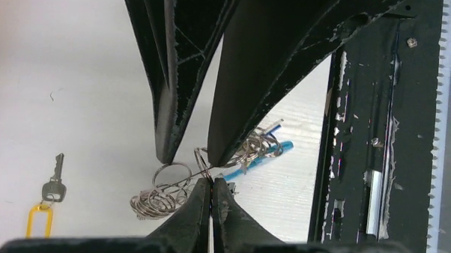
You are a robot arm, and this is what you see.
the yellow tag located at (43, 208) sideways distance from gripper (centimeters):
left 18
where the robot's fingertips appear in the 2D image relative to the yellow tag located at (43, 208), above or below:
above
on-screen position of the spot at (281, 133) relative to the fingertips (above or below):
above
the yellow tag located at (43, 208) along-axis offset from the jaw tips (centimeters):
7
